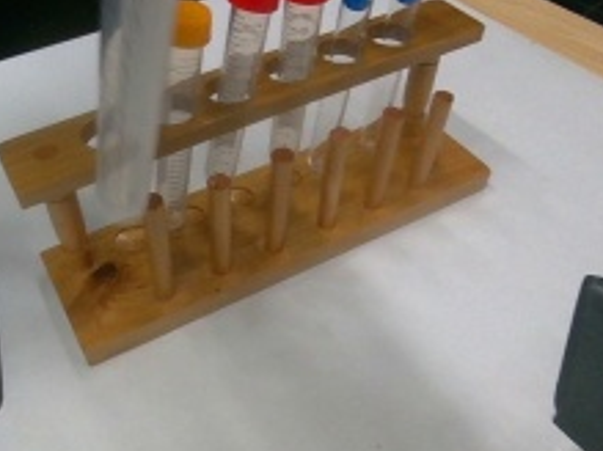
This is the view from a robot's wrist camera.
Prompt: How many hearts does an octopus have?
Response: Three hearts

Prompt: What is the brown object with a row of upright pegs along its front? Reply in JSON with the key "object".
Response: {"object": "wooden test tube rack"}

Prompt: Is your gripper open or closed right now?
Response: Your gripper is open.

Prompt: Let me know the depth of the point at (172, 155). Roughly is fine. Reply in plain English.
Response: 266 millimeters from the camera.

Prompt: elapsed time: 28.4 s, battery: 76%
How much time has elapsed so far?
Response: The elapsed time is 28.4 s.

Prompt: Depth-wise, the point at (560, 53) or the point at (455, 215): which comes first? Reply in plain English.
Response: The point at (455, 215).

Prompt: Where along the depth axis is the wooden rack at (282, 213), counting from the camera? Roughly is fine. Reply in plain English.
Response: 279 millimeters or so.

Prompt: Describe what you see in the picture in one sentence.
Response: A wooden rack holding clear tubes with orange, red and blue caps stands on a white surface, with another blurry translucent tube in front at the upper left.

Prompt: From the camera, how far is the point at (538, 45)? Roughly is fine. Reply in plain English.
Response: Approximately 478 millimeters.

